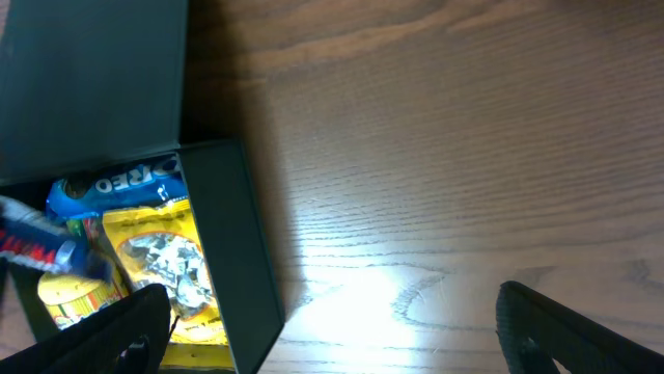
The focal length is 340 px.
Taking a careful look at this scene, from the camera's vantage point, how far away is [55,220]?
305 millimetres

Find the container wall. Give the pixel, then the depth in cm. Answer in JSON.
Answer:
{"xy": [229, 260], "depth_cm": 24.8}

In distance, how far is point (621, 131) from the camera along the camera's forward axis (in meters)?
0.22

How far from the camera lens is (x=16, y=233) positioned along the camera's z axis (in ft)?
0.62

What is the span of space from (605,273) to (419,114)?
176 mm

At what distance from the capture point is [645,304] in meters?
0.24

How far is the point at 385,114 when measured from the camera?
25.3 cm

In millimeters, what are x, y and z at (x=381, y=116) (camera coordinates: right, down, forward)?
(39, -52, 254)

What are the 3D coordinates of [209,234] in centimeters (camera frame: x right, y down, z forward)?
(-8.2, 3.3, 22.9)

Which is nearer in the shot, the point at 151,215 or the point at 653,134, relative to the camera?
the point at 653,134

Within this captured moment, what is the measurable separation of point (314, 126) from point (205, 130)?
99 millimetres

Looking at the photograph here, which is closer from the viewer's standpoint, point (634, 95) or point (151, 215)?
point (634, 95)

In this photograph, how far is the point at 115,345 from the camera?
0.237 feet

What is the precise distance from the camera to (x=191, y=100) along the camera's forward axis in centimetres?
29.0

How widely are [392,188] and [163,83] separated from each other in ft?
0.59

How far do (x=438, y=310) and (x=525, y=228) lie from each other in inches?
3.75

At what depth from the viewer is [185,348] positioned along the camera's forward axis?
293 mm

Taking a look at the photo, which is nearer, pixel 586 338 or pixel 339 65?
pixel 586 338
